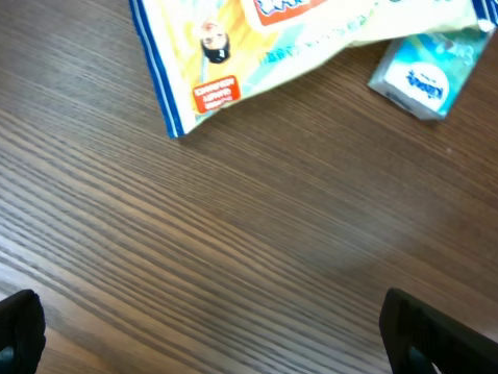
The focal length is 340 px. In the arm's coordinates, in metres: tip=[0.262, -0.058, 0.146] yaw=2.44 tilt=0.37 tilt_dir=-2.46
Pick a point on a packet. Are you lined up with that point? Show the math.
Packet: at (228, 47)
Spot straight below the gripper: (195, 214)
Gap right in the picture ≈ 0.018 m
Gap up in the picture ≈ 0.108 m
Picture right, in the arm's axes = (cos(yaw), sin(yaw)) = (cos(2.44), sin(2.44)) = (-0.764, 0.645)
Picture up, in the arm's axes = (-sin(yaw), cos(yaw)) = (-0.645, -0.764)
Move = gap right × picture right + gap up × picture up = 0.018 × (-0.764, 0.645) + 0.108 × (-0.645, -0.764) = (-0.083, -0.071) m
New position = tip + move = (0.262, -0.058) + (-0.083, -0.071) = (0.179, -0.129) m
Length of the move = √((-0.083)² + (-0.071)²) = 0.109 m
Lined up (within 0.02 m)? 0.109 ≥ 0.02, so no
